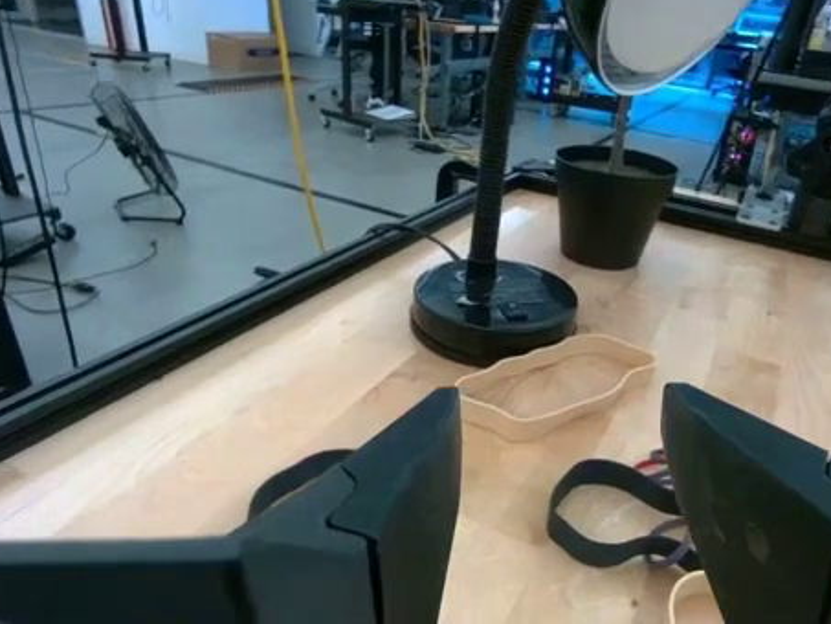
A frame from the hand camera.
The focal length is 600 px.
From which side should air be blown at the lamp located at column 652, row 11 to move it toward the photo's middle, right or left? Answer: right
Would a gripper starting at the left edge of the image have less or more risk of hitting the lamp than one at the right edge? Answer: less
